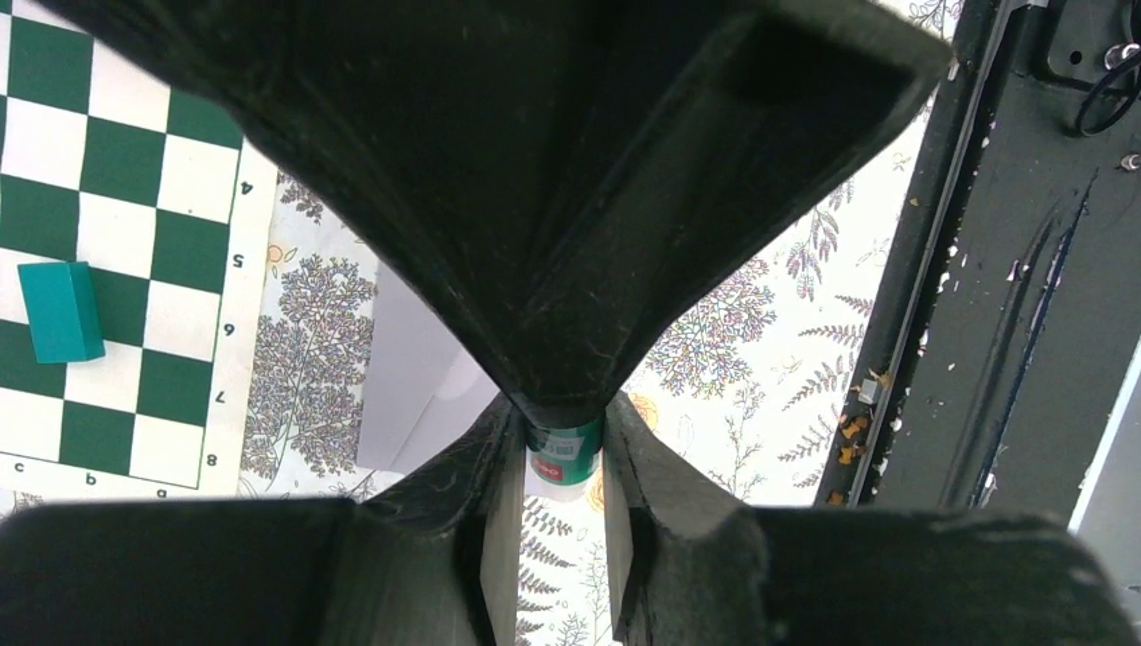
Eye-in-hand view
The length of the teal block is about forty-nine millimetres.
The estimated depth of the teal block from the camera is two hundred eighty-one millimetres.
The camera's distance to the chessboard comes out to two hundred eighty-six millimetres.
